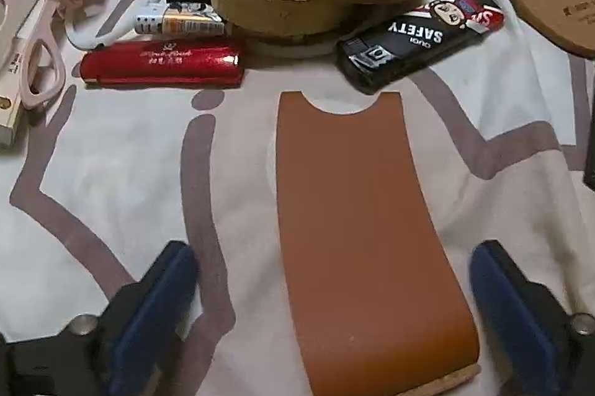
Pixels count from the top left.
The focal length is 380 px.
**Viewed from the camera, which direction does the red lighter at 139,62 move if it trades places with the brown leather sleeve at 383,323: right or left?**
right

**Measuring sideways from the red lighter at 139,62, which edge of the frame, left or right, could a ruler reach in the shortest distance?**
left

**Assuming the brown leather sleeve at 383,323 and the red lighter at 139,62 were identical in real size, which would cover more pixels, the red lighter at 139,62 or the brown leather sleeve at 383,323?**
the brown leather sleeve

**Under the convention that brightness falls off with distance from the lens in a depth image, which object shows up more brightly, the red lighter at 139,62 or the brown leather sleeve at 383,323?**
the brown leather sleeve

